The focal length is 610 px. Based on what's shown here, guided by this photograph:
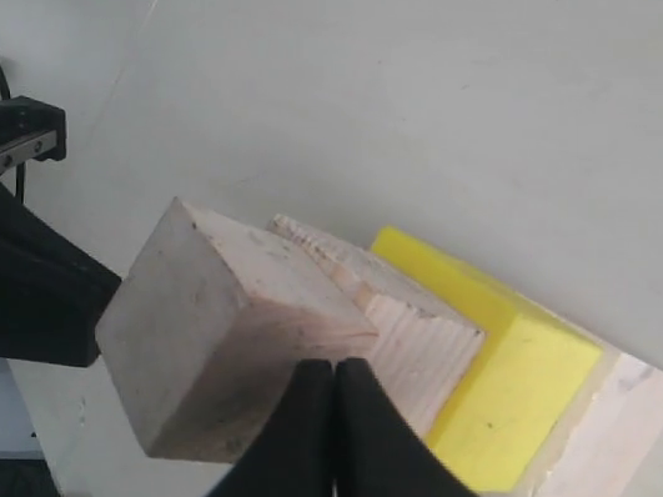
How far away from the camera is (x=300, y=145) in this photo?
1.588ft

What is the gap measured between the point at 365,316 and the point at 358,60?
364 mm

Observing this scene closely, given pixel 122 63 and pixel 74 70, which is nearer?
pixel 122 63

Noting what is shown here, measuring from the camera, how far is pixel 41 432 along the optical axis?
63.2cm

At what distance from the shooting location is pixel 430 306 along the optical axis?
16.0 cm

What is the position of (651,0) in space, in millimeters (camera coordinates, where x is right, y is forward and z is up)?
(164, 318, 128)

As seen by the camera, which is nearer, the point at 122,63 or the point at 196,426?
the point at 196,426

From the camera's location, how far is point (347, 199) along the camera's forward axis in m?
0.429

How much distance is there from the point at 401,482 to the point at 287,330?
4.6 centimetres

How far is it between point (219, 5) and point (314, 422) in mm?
636

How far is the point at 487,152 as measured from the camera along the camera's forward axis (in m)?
0.360

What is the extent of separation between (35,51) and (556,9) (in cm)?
98.7

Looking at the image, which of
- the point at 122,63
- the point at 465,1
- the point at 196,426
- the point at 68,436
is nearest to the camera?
the point at 196,426

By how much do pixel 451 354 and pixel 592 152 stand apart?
7.85 inches

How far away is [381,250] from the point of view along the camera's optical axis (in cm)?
20.6

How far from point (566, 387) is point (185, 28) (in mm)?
615

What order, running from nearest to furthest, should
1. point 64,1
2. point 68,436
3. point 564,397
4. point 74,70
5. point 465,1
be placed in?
point 564,397
point 465,1
point 68,436
point 74,70
point 64,1

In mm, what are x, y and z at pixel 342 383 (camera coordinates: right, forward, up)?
(2, 105, -23)

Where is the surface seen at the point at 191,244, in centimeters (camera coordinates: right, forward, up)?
(-2.8, 12.5, 0.1)

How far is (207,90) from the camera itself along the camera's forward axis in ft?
2.008

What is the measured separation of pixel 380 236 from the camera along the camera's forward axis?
21.0cm

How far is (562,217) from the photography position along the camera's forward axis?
316 mm

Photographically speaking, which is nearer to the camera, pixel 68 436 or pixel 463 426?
pixel 463 426
